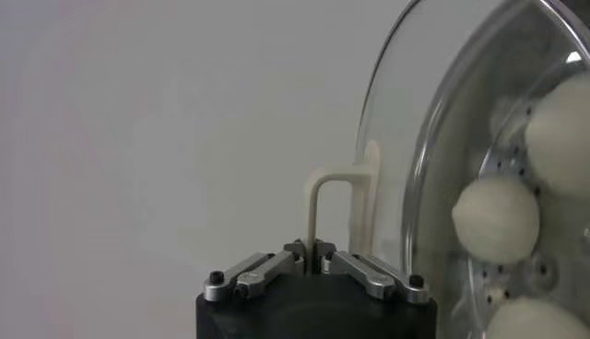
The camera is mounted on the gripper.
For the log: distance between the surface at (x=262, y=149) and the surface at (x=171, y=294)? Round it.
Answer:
31 centimeters.
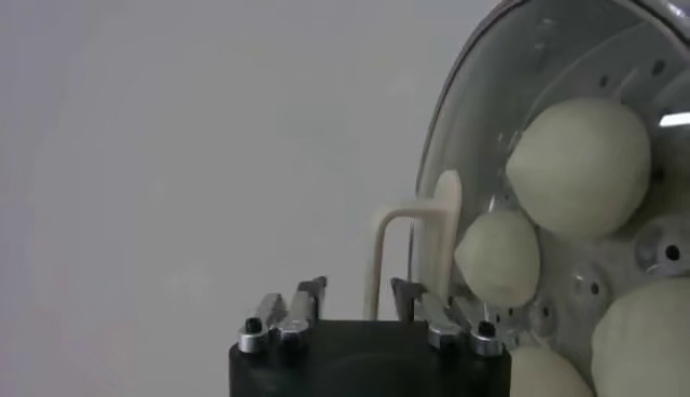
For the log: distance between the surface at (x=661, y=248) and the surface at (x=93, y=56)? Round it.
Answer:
60 centimeters.
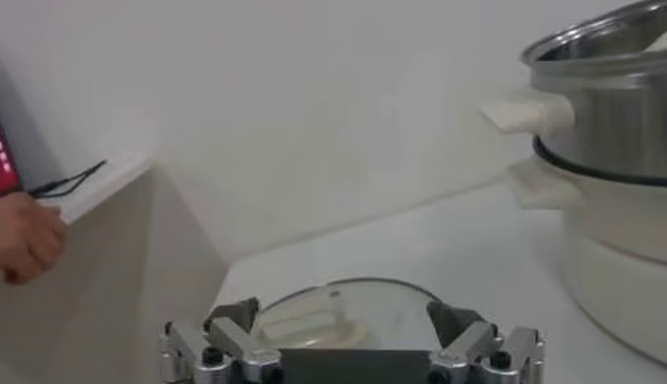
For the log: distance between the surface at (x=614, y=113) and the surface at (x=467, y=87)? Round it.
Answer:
38 centimeters.
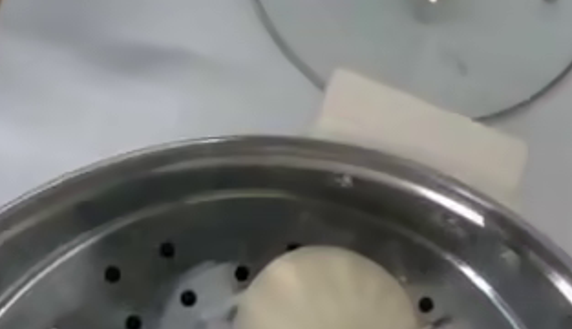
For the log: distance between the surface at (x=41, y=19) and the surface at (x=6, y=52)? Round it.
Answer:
3 centimeters.
